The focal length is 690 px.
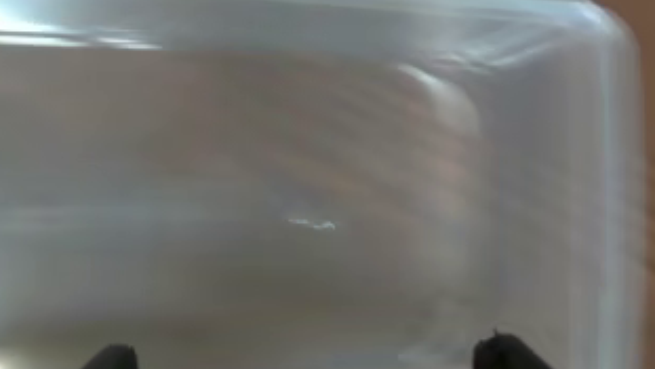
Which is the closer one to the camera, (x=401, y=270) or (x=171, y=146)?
(x=171, y=146)

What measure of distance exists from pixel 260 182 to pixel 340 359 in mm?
95

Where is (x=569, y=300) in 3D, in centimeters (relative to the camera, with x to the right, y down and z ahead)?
(13.1, 6.2, 37.5)

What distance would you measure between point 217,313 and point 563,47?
22.9 centimetres

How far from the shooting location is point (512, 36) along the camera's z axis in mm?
360

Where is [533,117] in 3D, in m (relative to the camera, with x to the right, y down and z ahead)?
(0.111, -0.037, 0.365)

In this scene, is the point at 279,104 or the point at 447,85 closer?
the point at 279,104

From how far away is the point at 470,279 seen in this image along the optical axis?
35.9 cm

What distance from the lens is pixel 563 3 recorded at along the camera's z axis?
1.206 ft

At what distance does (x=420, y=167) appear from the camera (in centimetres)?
34.9

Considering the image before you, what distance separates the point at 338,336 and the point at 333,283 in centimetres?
2.6

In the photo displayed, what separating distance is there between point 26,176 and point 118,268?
0.058 m

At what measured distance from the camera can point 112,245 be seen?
0.312m

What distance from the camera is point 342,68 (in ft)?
1.103

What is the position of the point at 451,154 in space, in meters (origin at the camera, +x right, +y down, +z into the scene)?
(0.064, -0.016, 0.354)

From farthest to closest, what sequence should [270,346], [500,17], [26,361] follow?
[500,17], [270,346], [26,361]

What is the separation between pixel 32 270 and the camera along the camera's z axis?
0.303 metres

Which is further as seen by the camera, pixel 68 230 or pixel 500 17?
pixel 500 17

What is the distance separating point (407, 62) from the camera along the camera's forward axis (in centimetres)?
34.5

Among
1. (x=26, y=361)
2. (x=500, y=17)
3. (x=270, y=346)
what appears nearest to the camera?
(x=26, y=361)

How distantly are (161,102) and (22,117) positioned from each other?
60mm

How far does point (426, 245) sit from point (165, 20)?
169 mm

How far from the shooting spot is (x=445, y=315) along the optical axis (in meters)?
0.356
